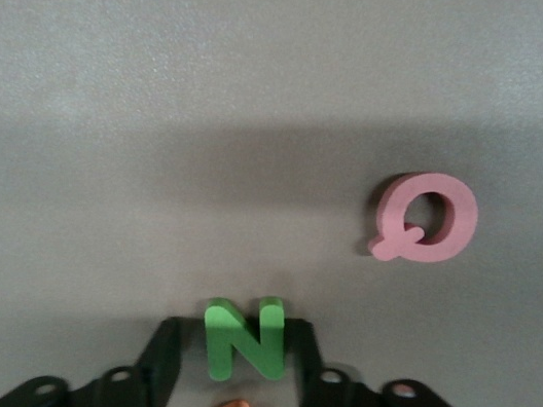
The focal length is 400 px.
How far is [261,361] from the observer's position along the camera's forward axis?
150 mm

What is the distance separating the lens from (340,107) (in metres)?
0.139

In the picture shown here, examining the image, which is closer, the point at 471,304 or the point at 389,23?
the point at 389,23

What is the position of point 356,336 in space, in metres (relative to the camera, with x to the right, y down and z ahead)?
(0.033, 0.053, 0.158)

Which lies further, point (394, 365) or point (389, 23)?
point (394, 365)

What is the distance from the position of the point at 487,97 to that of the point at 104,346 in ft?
0.563

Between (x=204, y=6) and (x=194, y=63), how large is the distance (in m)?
0.018

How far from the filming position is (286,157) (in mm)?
142

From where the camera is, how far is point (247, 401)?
0.164 metres

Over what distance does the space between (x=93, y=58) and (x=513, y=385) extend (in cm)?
20.4

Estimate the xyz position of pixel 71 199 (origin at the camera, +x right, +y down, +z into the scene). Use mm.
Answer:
(-74, -1, 144)

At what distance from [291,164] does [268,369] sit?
0.256 ft

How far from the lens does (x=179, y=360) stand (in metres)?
0.160

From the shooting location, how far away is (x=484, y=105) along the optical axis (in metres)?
0.139

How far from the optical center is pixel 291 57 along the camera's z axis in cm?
13.5

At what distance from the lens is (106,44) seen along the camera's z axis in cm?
13.3

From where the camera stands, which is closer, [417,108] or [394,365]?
[417,108]

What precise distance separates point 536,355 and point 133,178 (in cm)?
17.1

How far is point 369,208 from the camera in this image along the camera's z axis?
14.7cm

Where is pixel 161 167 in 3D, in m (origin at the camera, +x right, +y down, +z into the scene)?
(-0.039, -0.013, 0.142)

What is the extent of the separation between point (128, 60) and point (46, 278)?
0.289 feet
